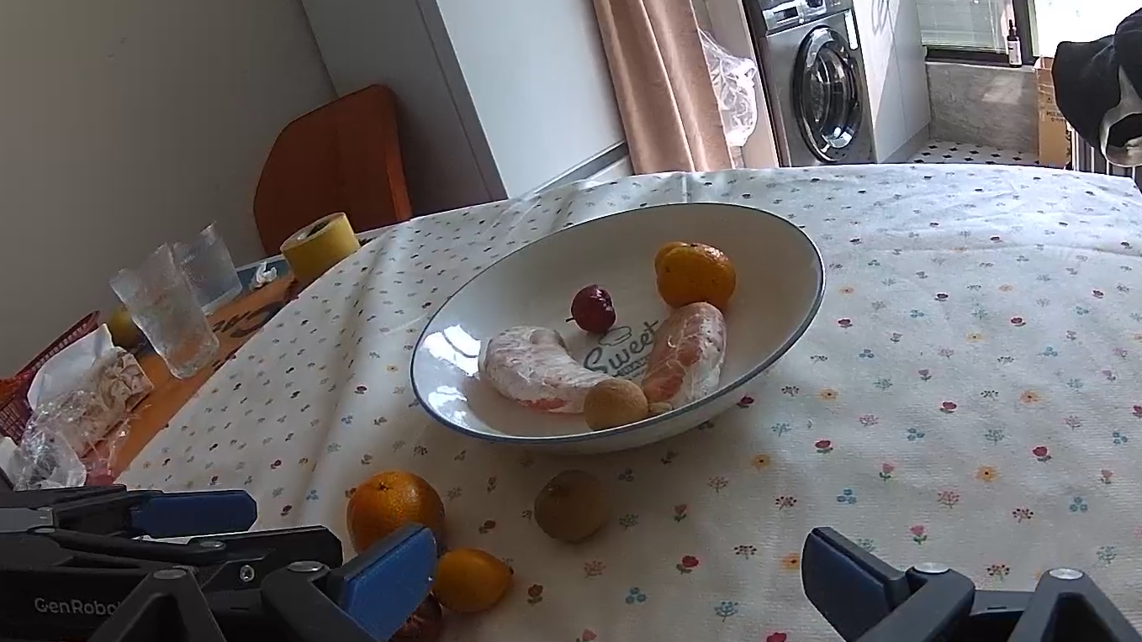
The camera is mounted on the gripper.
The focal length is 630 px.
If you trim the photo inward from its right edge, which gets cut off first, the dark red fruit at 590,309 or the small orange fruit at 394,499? the dark red fruit
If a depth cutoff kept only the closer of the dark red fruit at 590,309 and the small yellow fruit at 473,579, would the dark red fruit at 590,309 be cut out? yes
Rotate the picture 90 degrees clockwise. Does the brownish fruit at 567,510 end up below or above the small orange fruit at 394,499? below
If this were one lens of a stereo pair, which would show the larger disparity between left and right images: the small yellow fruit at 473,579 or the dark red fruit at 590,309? the small yellow fruit
